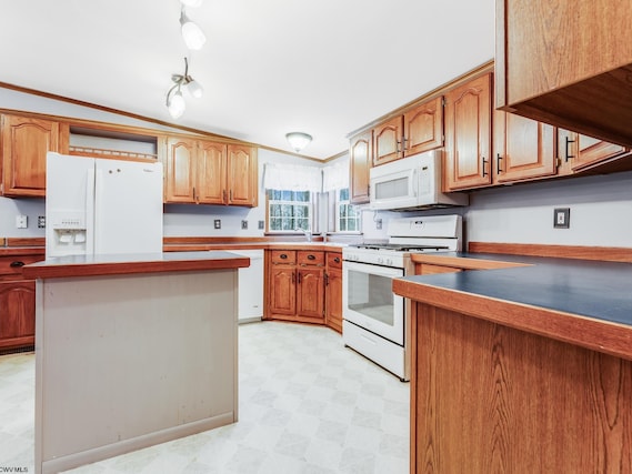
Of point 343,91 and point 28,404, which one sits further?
point 343,91

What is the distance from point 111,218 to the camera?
8.81 ft

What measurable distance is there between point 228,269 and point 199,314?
27 centimetres

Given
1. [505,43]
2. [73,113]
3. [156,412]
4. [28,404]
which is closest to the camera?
[505,43]

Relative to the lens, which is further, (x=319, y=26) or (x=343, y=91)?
(x=343, y=91)

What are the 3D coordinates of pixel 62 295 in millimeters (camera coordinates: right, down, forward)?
(-1080, 250, 1317)

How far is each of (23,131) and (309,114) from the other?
2.61m

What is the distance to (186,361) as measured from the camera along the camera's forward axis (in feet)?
5.06

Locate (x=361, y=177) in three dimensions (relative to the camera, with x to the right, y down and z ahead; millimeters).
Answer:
(470, -625, 3268)

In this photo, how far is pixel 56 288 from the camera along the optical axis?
51.3 inches

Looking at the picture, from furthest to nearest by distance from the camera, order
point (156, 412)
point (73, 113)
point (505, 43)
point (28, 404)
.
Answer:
point (73, 113), point (28, 404), point (156, 412), point (505, 43)

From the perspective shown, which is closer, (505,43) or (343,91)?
(505,43)

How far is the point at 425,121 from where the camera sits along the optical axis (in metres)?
2.52

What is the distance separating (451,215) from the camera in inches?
99.2

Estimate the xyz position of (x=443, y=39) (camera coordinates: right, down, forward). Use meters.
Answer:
(0.76, -1.19, 1.89)

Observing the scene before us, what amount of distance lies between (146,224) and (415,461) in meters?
2.78

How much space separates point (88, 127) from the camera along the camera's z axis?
311 centimetres

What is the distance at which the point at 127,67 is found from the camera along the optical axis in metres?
2.56

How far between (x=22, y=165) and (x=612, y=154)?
4088mm

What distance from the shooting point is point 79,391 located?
4.42ft

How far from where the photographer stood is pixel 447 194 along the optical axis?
7.95ft

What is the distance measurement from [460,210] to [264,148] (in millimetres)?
2596

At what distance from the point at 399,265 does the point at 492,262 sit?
2.10 feet
